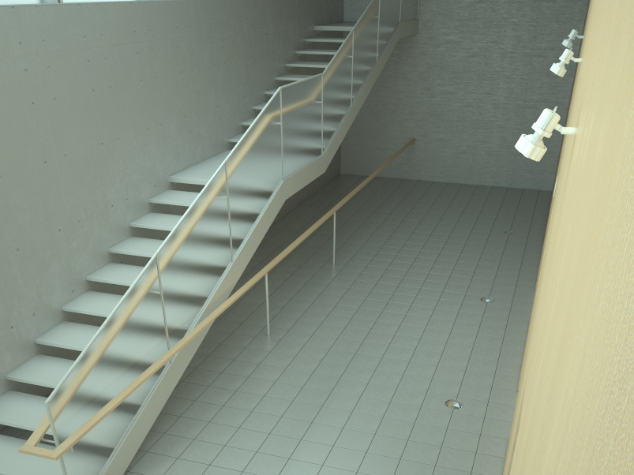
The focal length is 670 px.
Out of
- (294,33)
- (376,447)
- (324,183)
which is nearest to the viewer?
(376,447)

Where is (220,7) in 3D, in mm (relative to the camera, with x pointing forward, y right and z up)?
(10278, -1296, 2956)

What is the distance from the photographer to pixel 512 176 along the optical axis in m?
15.3

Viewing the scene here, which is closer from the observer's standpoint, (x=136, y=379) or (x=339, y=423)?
(x=136, y=379)

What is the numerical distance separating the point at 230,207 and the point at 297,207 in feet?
21.4

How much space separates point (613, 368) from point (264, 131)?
7741 mm

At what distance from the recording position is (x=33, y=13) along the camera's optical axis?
6.79m

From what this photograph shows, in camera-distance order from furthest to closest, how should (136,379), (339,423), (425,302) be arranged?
(425,302)
(339,423)
(136,379)

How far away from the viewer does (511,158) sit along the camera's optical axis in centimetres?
1519

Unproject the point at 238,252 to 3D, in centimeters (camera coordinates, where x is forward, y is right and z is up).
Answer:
(756, -86, -17)

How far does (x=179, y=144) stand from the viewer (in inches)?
369

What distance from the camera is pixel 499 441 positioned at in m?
6.11

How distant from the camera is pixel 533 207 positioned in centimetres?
1388

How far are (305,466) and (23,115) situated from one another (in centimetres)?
408

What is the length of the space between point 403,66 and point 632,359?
15562 mm

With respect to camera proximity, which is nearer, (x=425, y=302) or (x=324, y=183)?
(x=425, y=302)

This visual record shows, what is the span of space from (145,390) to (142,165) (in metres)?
3.48

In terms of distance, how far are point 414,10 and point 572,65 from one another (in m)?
3.23

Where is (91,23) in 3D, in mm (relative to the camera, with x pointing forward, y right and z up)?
(7594, -2250, 2044)

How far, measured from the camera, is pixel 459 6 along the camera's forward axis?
14813 mm

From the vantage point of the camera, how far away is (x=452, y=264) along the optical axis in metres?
10.8

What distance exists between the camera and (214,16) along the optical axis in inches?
398

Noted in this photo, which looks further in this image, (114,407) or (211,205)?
(211,205)
